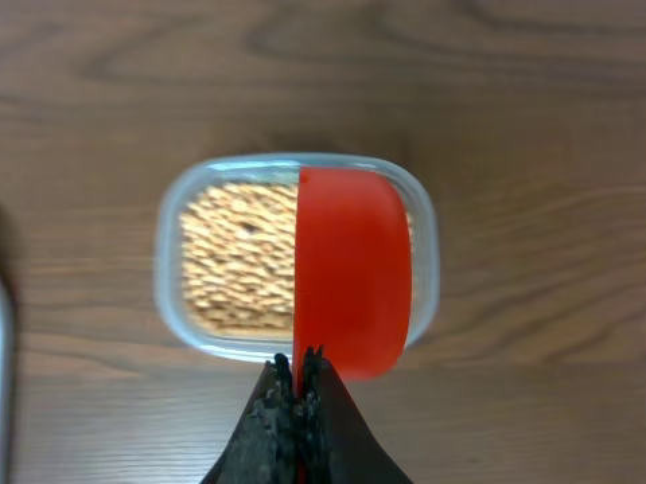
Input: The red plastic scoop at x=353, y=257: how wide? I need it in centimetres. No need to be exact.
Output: about 3 cm
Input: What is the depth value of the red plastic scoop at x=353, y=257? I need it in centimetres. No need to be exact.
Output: about 11 cm
